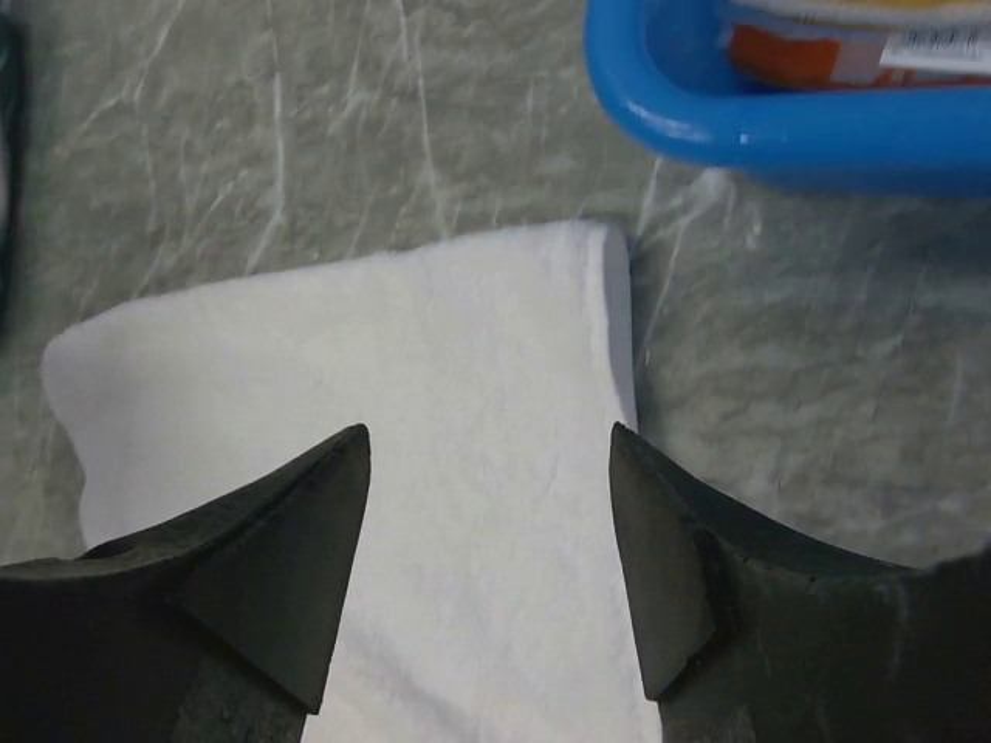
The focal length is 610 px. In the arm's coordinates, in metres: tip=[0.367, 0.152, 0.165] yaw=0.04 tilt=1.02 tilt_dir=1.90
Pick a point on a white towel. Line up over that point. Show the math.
White towel: at (476, 349)
Where the gripper would land: (639, 431)
Offset right in the image ~ -0.081 m
Offset up in the image ~ 0.042 m
Image right, in the arm's axes = (cos(yaw), sin(yaw)) = (cos(0.04), sin(0.04)) = (0.999, 0.040)
Image up, in the arm's axes = (-sin(yaw), cos(yaw)) = (-0.040, 0.999)
Move = offset right * image right + offset up * image up = -0.081 * (0.999, 0.040) + 0.042 * (-0.040, 0.999) = (-0.083, 0.039) m
New position = tip + move = (0.367, 0.152) + (-0.083, 0.039) = (0.284, 0.191) m
Distance to move = sqrt((-0.083)**2 + 0.039**2) = 0.092 m
Lined up before moving (within 0.02 m)? 0.092 >= 0.02, so no
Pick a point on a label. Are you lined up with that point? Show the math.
Label: at (940, 50)
Where the gripper would land: (639, 431)
Offset right in the image ~ 0.118 m
Offset up in the image ~ 0.133 m
Image right, in the arm's axes = (cos(yaw), sin(yaw)) = (cos(0.04), sin(0.04)) = (0.999, 0.040)
Image up, in the arm's axes = (-sin(yaw), cos(yaw)) = (-0.040, 0.999)
Move = offset right * image right + offset up * image up = 0.118 * (0.999, 0.040) + 0.133 * (-0.040, 0.999) = (0.113, 0.138) m
New position = tip + move = (0.367, 0.152) + (0.113, 0.138) = (0.480, 0.290) m
Distance to move = sqrt(0.113**2 + 0.138**2) = 0.178 m
Lined up (within 0.02 m)? 0.178 >= 0.02, so no
